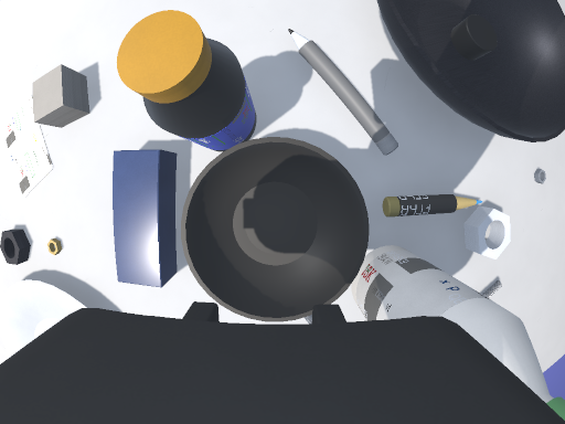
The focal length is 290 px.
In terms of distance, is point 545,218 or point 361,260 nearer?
point 361,260

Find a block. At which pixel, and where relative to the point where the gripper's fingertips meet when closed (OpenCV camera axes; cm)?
(145, 215), offset (-8.0, -4.4, 4.5)

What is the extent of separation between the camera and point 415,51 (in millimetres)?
127

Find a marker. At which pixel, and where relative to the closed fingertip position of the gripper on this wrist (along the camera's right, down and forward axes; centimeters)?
(425, 204), offset (11.2, -5.2, 6.7)

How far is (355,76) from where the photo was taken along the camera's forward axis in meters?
0.19

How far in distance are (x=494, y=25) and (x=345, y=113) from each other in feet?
0.62

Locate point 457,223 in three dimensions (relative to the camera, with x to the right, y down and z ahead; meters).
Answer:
(0.146, 0.010, 0.208)

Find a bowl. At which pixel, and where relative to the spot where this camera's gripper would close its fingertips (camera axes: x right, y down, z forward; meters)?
(275,229), offset (0.003, -0.035, 0.078)

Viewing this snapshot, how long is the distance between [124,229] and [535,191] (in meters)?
0.36

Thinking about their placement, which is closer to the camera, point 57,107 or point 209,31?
point 57,107

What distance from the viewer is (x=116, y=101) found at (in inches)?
7.49

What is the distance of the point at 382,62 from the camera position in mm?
191

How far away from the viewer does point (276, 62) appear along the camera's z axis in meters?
0.19

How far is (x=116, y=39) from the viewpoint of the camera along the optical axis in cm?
18.3

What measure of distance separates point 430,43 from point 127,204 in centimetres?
26.1

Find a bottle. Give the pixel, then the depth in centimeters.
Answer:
(438, 294), 11.7 centimeters

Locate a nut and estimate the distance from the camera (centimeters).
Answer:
(494, 236), 20.1 centimeters

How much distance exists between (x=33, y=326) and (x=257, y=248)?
0.27 meters

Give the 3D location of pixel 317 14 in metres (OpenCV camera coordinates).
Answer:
(0.027, -0.154, 0.186)

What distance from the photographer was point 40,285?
0.616ft

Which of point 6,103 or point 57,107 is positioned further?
point 6,103

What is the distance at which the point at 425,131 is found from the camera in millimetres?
198
